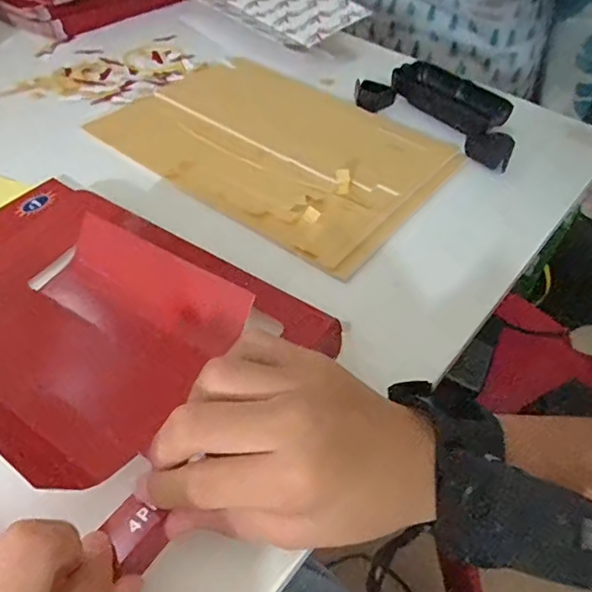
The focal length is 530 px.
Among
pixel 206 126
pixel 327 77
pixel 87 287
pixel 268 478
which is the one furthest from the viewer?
pixel 327 77

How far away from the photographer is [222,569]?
224 millimetres

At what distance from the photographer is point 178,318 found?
278 mm

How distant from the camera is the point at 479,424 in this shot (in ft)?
0.765

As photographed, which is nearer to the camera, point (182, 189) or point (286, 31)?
point (182, 189)

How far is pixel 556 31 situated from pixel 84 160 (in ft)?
3.868

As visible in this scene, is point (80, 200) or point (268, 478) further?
point (80, 200)

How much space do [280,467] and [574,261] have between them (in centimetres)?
114.0

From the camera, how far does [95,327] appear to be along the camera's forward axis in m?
0.281

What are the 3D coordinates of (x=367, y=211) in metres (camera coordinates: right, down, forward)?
(0.052, -0.061, 0.382)

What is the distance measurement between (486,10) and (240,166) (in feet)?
3.347

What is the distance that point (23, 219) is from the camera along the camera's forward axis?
349 mm

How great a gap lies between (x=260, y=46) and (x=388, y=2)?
0.901m

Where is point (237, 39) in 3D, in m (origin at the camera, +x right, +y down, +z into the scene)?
(-0.059, -0.259, 0.535)

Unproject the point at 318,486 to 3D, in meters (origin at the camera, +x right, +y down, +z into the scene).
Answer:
(0.008, 0.068, 0.190)

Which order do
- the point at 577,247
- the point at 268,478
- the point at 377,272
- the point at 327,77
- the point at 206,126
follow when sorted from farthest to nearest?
the point at 577,247
the point at 327,77
the point at 206,126
the point at 377,272
the point at 268,478

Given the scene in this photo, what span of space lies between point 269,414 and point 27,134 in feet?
1.126

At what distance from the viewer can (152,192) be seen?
0.387 meters

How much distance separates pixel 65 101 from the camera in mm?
457

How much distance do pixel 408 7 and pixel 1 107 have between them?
108.3cm

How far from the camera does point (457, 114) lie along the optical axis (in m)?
0.482

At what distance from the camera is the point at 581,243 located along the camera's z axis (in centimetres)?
111.1

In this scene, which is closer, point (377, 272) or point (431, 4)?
point (377, 272)
